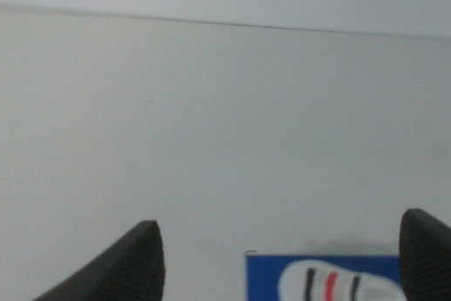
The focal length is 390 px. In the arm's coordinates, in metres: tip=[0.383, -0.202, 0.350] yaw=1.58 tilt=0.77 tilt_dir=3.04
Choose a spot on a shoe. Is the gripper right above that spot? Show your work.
Shoe: pixel (342, 284)
Where the gripper would land: (254, 287)
Offset right in the image ≈ 0.090 m
Offset up in the image ≈ -0.003 m
Image right, in the arm's axes = (cos(yaw), sin(yaw)) = (cos(1.58), sin(1.58)) = (-0.009, 1.000)
Image up, in the arm's axes = (-sin(yaw), cos(yaw)) = (-1.000, -0.009)
Move = offset right × image right + offset up × image up = 0.090 × (-0.009, 1.000) + (-0.003) × (-1.000, -0.009) = (0.002, 0.090) m
New position = tip + move = (0.383, -0.202) + (0.002, 0.090) = (0.385, -0.112) m
Length of the move = √(0.002² + 0.090²) = 0.090 m
Lined up (within 0.02 m)? 0.090 ≥ 0.02, so no
